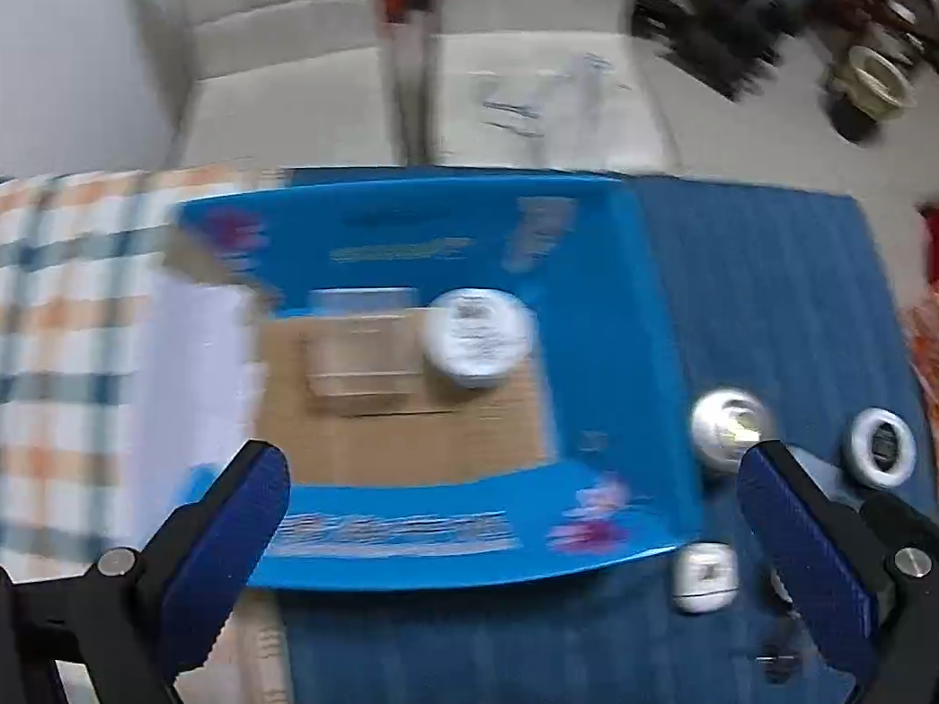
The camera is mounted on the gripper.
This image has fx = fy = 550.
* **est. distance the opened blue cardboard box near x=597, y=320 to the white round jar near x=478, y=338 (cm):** 8.7
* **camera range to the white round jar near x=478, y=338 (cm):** 39.6
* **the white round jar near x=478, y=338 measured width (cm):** 8.1
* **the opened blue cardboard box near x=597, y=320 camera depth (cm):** 38.0
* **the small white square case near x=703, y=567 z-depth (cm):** 36.3
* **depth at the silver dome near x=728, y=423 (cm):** 38.1
